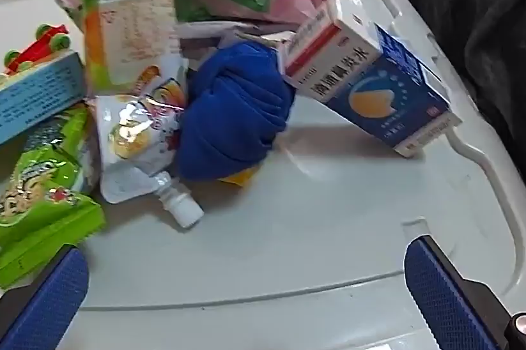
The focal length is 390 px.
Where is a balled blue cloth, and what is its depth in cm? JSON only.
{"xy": [241, 99], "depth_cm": 18.7}
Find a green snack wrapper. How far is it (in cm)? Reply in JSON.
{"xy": [45, 208], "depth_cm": 17.0}
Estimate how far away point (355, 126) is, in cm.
27.8
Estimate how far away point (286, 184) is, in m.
0.245
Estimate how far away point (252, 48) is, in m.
0.206
